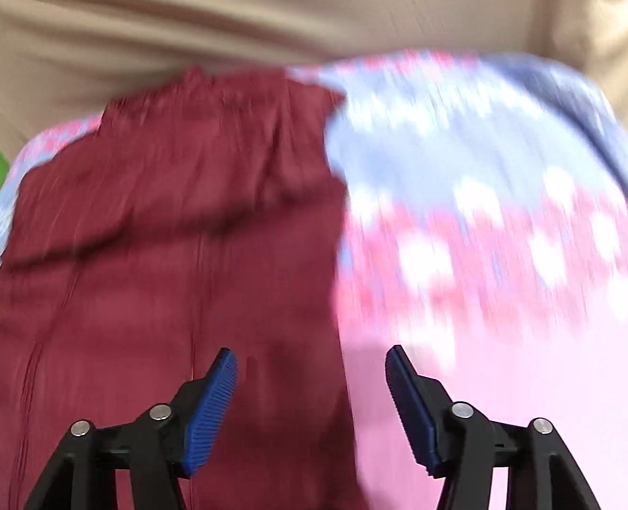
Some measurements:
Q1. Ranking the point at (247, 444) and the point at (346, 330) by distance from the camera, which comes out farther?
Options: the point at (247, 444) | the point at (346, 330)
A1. the point at (346, 330)

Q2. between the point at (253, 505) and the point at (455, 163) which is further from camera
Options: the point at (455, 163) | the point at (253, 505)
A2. the point at (455, 163)

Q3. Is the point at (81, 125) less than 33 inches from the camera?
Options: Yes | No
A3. Yes

